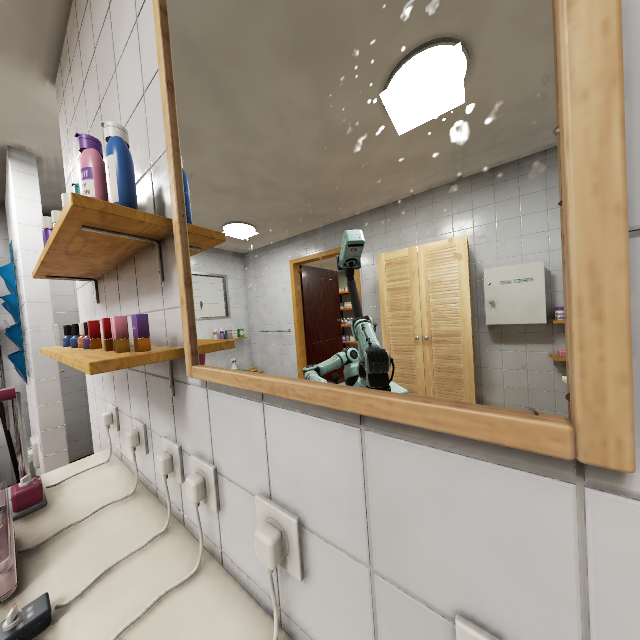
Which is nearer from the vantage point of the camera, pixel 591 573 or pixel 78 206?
pixel 591 573

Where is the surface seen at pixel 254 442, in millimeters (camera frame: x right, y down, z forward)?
(-100, 187, 345)

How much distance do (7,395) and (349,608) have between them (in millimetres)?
945

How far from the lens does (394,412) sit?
0.625 ft

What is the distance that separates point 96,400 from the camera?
95.0 cm

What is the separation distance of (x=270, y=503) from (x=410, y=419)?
270 millimetres

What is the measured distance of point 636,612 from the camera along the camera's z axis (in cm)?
13.8

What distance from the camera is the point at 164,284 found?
0.491m

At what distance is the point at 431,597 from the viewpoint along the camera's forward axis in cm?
20.8

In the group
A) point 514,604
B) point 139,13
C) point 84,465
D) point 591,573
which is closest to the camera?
point 591,573

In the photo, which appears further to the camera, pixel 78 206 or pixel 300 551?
pixel 78 206

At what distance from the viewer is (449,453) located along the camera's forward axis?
192 millimetres

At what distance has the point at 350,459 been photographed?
248 mm

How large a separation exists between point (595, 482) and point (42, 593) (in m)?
0.807

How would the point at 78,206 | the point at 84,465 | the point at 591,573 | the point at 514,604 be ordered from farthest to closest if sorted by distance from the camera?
the point at 84,465 > the point at 78,206 > the point at 514,604 > the point at 591,573

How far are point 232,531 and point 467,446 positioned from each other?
0.442 metres

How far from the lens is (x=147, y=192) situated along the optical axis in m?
0.511

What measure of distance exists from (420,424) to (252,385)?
20.7 centimetres

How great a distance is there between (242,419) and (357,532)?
0.695ft

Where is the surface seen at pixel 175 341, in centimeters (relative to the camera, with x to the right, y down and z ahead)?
(-30.6, 4.6, 47.9)

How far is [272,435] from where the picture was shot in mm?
320

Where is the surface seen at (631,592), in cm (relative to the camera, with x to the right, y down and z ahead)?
(19.1, 16.7, 13.8)

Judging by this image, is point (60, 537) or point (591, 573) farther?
point (60, 537)
